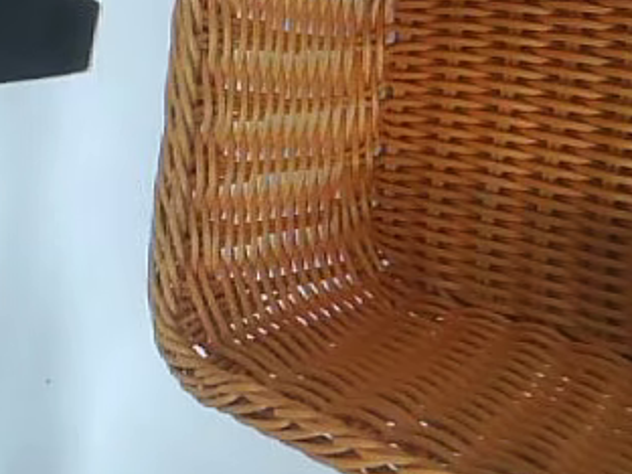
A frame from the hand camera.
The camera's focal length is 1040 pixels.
Question: is the camera less than 140 cm away from the spot at pixel [47, 418]
Answer: yes

Question: The spot at pixel [227, 233] is how far from the camera?
Answer: 37.0 cm

Question: Of the spot at pixel [355, 235] and the spot at pixel [509, 365], which lies nearer to the camera?
Answer: the spot at pixel [509, 365]

Question: Please determine how far apart the spot at pixel [509, 365] and the spot at pixel [495, 258] are.
Answer: 4.1 cm

Question: Length of the straight line joining the spot at pixel [31, 181] and the spot at pixel [47, 418]?
Answer: 12.7 cm

Question: Report the point-to-point distance between the spot at pixel [312, 246] and the spot at pixel [227, 233].
Answer: 3.6 cm

Question: Is the spot at pixel [312, 246] more in the foreground than the spot at pixel [31, 181]?
Answer: yes

